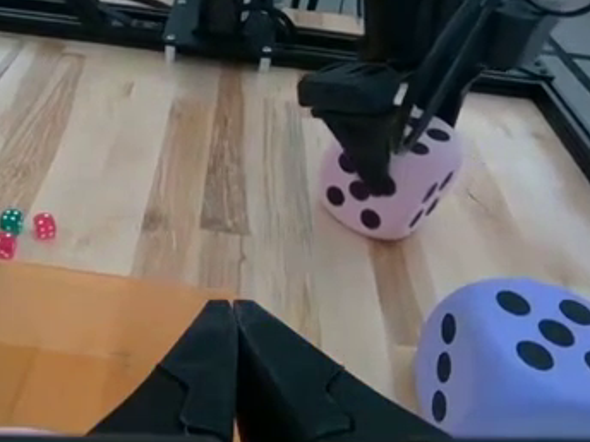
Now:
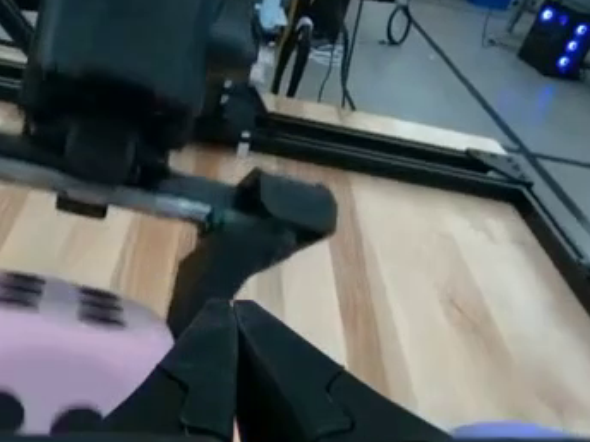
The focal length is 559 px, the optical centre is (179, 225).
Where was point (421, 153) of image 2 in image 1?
hidden
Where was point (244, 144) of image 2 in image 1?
[266, 59]
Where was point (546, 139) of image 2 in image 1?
[585, 38]
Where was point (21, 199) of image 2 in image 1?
[64, 118]
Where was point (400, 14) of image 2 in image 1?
out of view
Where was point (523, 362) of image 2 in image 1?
[534, 242]
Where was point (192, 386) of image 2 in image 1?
on the gripper
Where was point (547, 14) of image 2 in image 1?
out of view
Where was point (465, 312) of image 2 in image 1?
[480, 201]
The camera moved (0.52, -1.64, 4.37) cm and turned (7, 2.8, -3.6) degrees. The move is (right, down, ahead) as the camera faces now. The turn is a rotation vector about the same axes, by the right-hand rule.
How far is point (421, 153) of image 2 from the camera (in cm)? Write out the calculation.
Match in image 1: hidden, so can't triangulate
Depth by eye: about 65.1 cm
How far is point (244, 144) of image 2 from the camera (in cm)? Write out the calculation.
Match in image 1: (266, 59)
Lens distortion: small
With the camera's turn undone = (266, 59) rotated by (-7, -2.8, 3.6) degrees = (244, 137)
Disparity in y = 137 - 144 = -7 px, too small to triangulate
Depth by eye: about 60.2 cm
